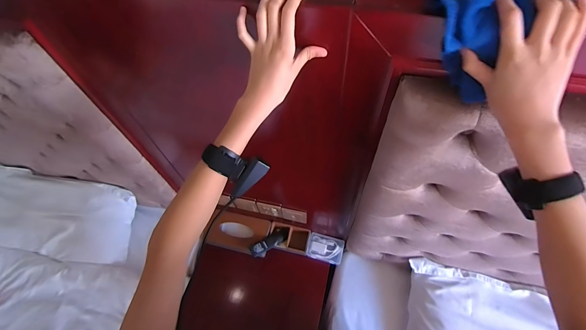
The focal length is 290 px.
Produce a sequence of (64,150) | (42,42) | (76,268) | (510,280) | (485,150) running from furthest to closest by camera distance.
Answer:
(76,268)
(64,150)
(510,280)
(42,42)
(485,150)

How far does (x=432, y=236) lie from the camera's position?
784 mm

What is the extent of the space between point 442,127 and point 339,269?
0.814 metres

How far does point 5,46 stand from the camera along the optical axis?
1.788ft

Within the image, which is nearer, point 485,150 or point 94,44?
point 485,150

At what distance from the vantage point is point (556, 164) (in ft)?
1.049

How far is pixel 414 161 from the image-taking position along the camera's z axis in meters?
0.498

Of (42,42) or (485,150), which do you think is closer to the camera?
(485,150)

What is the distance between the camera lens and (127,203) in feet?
3.627

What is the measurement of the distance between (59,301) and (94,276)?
0.124 m

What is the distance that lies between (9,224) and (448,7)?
5.601 ft

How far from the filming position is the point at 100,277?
1090 mm

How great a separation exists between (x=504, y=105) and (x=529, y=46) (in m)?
0.064

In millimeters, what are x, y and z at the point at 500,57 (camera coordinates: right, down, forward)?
(240, -124, 332)

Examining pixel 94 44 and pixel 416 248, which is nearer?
pixel 94 44

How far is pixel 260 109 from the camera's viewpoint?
41.0cm

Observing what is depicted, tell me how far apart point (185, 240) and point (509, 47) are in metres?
0.454

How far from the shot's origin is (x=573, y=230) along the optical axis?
1.033 ft

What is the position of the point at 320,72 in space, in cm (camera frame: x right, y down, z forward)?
(10.3, -34.2, 106.8)

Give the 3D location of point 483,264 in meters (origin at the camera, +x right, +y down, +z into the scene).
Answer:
(0.579, 0.302, 0.873)

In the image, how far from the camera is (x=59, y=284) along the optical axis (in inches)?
42.82

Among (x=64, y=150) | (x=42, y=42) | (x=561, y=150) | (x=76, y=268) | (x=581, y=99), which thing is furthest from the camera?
(x=76, y=268)

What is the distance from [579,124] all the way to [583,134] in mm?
14
